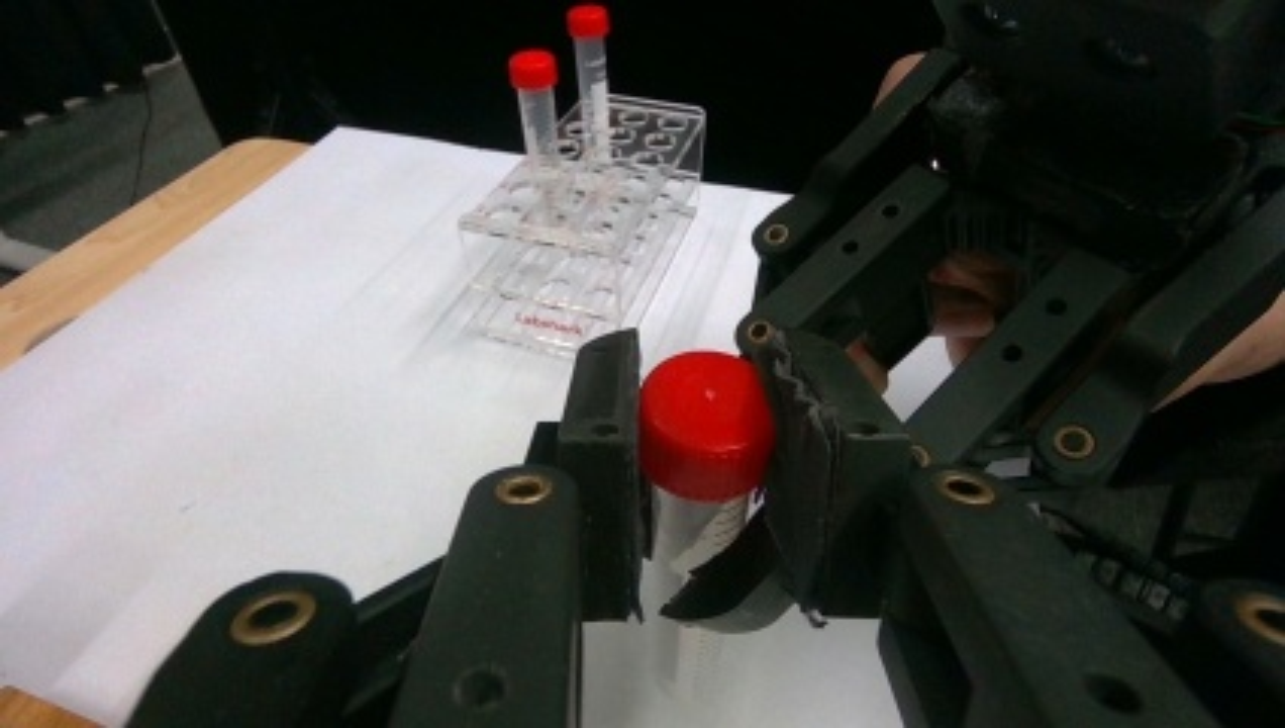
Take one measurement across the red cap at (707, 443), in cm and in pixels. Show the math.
True size: about 2.0 cm
Edge pixels: (707, 353), (707, 498)
Size in pixels = 498 - 353 = 145 px
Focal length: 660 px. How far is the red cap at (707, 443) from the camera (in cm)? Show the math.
Depth = focal length * true size / size in pixels = 660 * 2.0 / 145 = 9.1 cm
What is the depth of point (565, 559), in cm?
6.0
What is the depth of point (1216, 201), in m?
0.099
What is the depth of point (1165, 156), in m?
0.105
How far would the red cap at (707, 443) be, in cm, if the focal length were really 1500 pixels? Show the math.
Depth = focal length * true size / size in pixels = 1500 * 2.0 / 145 = 20.7 cm
